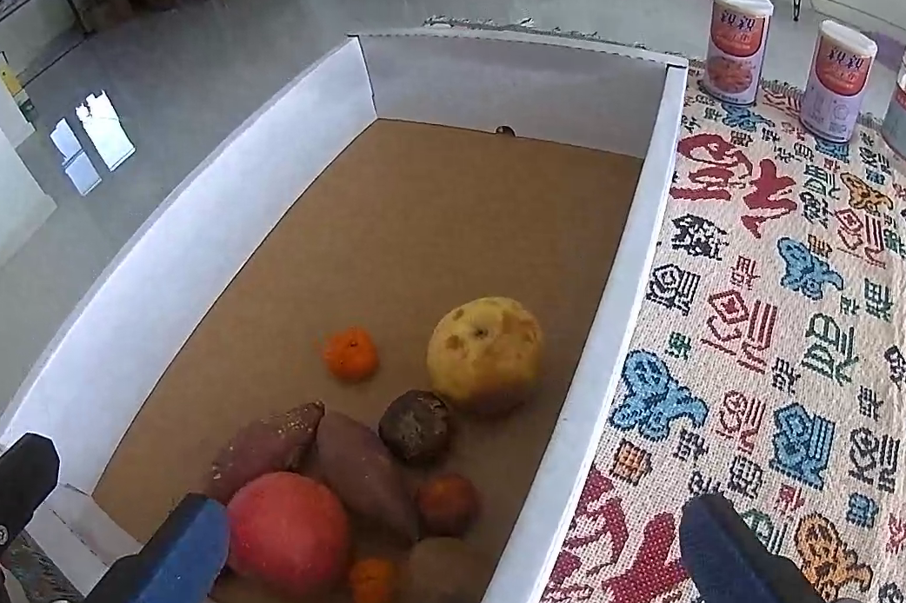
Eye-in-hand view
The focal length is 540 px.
Input: To bring the small orange located at (348, 354) horizontally closer to the yellow fruit located at (488, 343), is moving it leftward in the image the wrong way?
Output: yes
Input: In a mirror-image copy of this picture, where would the yellow fruit located at (488, 343) be relative to the small orange located at (348, 354): left or right?
Output: left
Input: For a product photo, which of the yellow fruit located at (488, 343) or the small orange located at (348, 354) would fit in the smaller light tent?
Output: the small orange
Input: If an opening were sized for the yellow fruit located at (488, 343) but the small orange located at (348, 354) needed to pass through, would it be too wide or too narrow?
Output: too wide
